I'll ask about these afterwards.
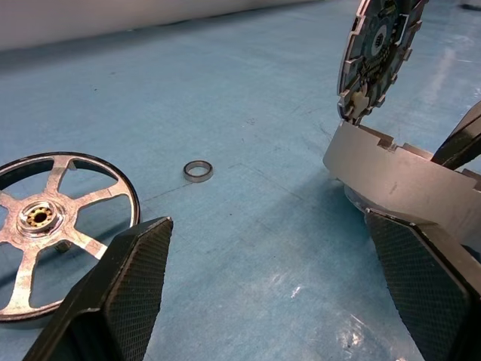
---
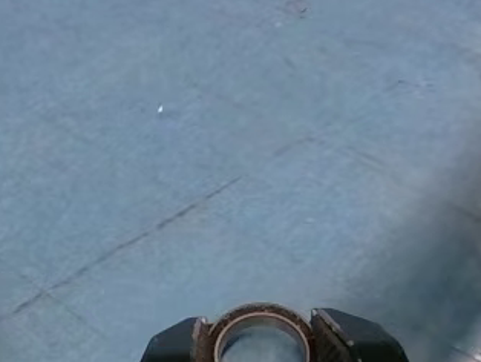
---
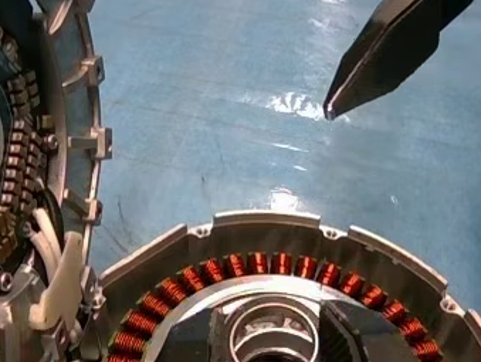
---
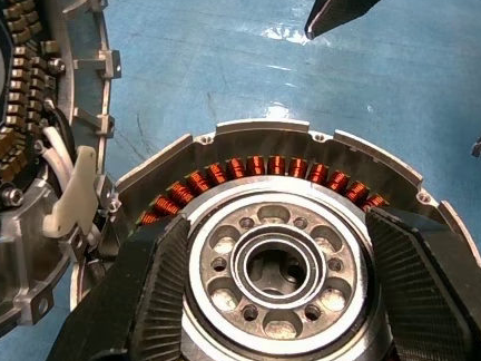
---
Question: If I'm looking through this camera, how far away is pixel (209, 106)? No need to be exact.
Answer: 198 millimetres

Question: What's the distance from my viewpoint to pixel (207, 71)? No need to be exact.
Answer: 211 millimetres

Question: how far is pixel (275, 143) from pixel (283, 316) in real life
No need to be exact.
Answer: 50 millimetres

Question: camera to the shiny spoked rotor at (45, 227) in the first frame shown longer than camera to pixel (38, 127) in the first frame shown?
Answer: no

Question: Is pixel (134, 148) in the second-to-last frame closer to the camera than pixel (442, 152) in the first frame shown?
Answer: no

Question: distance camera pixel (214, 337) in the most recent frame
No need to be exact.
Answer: 93 millimetres

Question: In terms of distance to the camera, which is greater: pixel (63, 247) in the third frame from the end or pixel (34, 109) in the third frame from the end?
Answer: pixel (34, 109) in the third frame from the end

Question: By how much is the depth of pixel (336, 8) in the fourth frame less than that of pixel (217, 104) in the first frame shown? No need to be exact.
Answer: 142 millimetres

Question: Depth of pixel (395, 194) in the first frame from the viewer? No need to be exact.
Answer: 125 millimetres

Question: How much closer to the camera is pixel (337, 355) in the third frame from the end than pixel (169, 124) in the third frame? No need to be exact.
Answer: 156 millimetres

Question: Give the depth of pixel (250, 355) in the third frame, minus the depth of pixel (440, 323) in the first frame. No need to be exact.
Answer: 44 millimetres

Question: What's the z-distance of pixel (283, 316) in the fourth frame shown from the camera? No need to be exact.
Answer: 97 millimetres

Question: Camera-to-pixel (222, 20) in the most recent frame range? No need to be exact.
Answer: 237 millimetres

